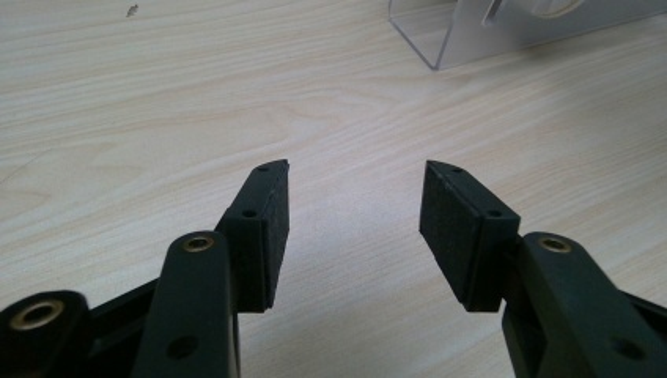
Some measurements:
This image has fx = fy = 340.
- From where this photo was taken, how far away is the spot at pixel [76, 32]? Use centimetres. Answer in a sentence.
- The estimated depth of the spot at pixel [76, 32] from the camera is 22.3 cm.
- distance camera the spot at pixel [236, 177]
Use centimetres. Answer in a sentence.
- From the look of it, the spot at pixel [236, 177] is 16.8 cm from the camera.
- In this photo, does the spot at pixel [318, 40] lie less than 10 cm from the point the shot was taken from? True or false?
- False.
